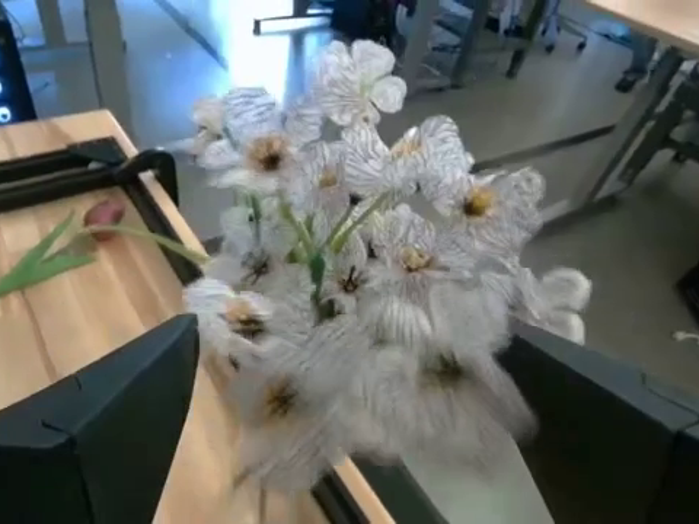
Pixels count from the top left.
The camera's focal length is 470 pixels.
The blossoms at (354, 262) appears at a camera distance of 0.12 metres.
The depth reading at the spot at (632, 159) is 2.37 metres.
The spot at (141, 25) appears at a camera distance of 2.87 metres.
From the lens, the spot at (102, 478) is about 0.06 metres away.
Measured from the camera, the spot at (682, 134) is 2.44 metres away.
